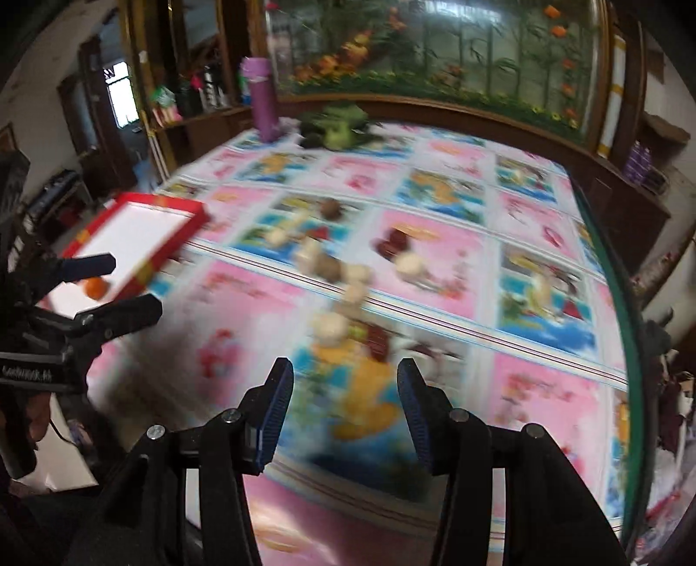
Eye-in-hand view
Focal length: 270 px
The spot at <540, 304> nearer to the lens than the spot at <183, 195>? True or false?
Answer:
True
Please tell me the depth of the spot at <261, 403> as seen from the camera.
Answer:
0.081 m
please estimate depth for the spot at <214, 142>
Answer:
1.303 m
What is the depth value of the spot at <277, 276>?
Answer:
0.242 m
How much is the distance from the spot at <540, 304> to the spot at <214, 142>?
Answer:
1.747 m
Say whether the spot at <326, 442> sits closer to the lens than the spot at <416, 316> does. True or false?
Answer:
True
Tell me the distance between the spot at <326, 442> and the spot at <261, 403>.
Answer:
0.086 m
